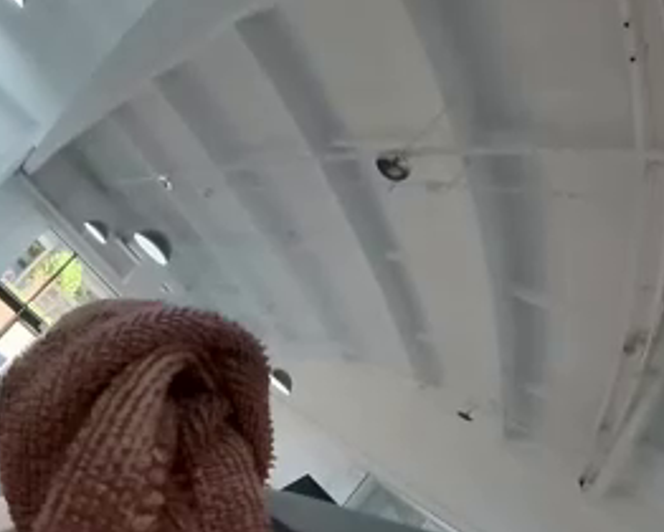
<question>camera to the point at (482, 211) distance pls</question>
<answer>320.4 centimeters</answer>
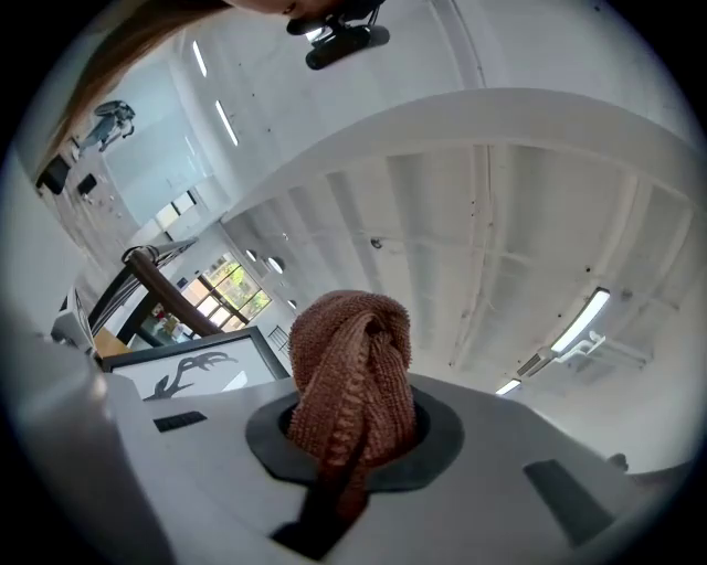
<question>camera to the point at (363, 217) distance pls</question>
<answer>320.1 centimeters</answer>
